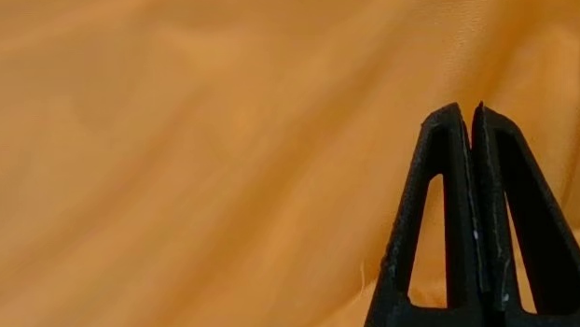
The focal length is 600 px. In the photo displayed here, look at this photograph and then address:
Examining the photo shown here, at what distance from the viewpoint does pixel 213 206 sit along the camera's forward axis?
18.6 centimetres

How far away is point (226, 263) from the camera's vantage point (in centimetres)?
18.2

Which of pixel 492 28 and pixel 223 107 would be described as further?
pixel 223 107

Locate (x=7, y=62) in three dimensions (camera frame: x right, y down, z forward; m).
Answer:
(-0.092, -0.034, 0.222)

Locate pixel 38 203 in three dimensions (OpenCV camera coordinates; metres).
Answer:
(-0.078, 0.012, 0.211)

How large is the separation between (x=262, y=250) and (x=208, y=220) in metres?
0.019

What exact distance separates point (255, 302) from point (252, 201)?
0.029 metres

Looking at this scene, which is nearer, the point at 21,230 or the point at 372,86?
the point at 372,86

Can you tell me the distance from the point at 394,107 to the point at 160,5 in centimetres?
8.8

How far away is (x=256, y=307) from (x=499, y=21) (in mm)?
103

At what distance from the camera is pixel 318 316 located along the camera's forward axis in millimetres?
165

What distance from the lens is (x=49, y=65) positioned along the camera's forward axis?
216 mm

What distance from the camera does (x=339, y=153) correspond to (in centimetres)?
16.9

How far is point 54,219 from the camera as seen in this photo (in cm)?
20.8

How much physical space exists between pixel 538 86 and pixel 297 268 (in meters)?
0.082

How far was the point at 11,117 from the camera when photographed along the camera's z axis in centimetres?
21.9

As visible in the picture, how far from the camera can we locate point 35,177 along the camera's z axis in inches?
8.36

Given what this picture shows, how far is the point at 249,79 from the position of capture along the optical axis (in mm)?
186

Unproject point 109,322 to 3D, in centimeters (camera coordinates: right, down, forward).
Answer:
(-5.2, 4.7, 19.5)

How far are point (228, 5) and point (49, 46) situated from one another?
6.5cm
